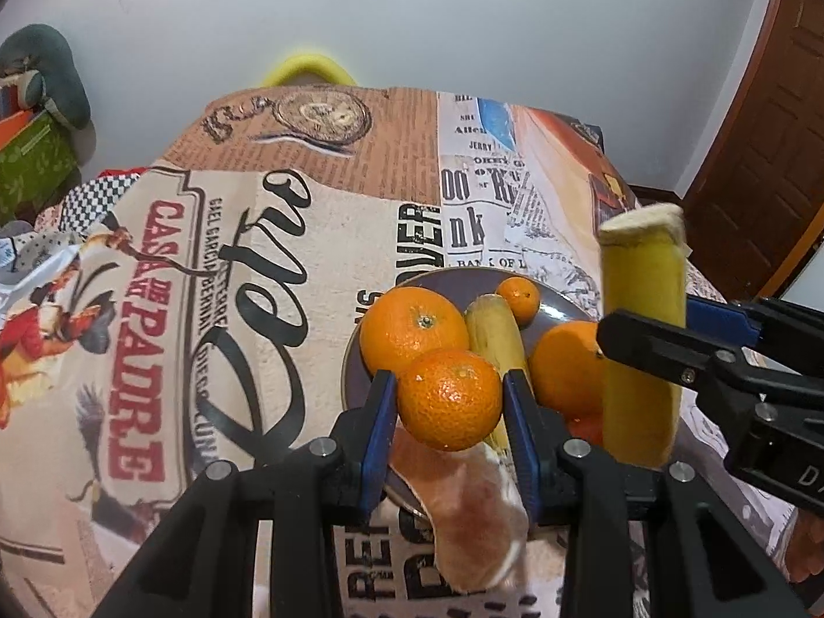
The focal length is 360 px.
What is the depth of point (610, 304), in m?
0.122
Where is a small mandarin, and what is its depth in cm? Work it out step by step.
Location: (520, 294)
Edges: (508, 278), (534, 316)
Span in the image = sqrt((534 - 508)^2 + (316 - 278)^2) = 46 px
True span ≈ 3.3 cm
Distance = focal length * true span / span in the image = 360 * 3.3 / 46 = 25.8 cm
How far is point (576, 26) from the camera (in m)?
1.040
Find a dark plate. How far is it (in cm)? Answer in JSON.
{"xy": [552, 305], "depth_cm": 26.7}
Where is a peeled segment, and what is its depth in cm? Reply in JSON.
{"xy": [469, 513], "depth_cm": 13.9}
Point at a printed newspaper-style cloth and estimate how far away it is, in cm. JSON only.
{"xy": [248, 275], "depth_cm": 22.4}
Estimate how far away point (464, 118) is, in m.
0.475
